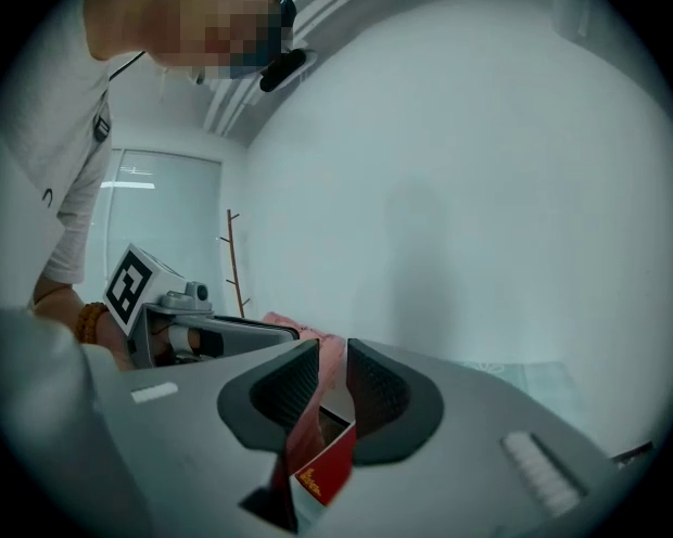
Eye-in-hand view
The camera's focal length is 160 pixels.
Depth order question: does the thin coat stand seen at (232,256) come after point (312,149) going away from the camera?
Yes.

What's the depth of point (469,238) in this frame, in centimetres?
Estimated at 42.5 cm.

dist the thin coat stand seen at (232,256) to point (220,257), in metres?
Looks like 0.243 m.

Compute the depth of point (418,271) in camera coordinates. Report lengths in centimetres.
Close to 55.1 cm.

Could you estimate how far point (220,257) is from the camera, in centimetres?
That's 145.2 cm.

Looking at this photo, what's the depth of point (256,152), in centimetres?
Point (256,152) sits about 135.7 cm away.

